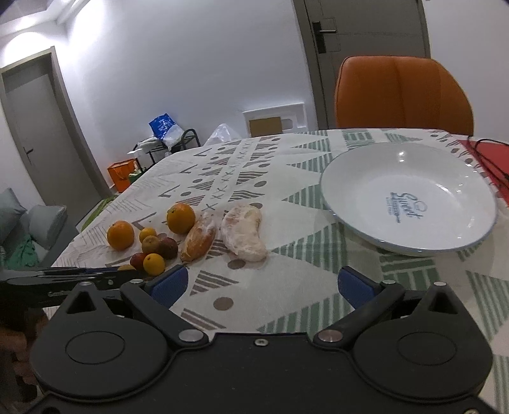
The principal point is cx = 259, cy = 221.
If the camera's axes are x forward, y left, z up, what are the coordinates of the peeled segment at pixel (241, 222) relative to the camera, in cm?
[26.9, 2.3, -1.2]

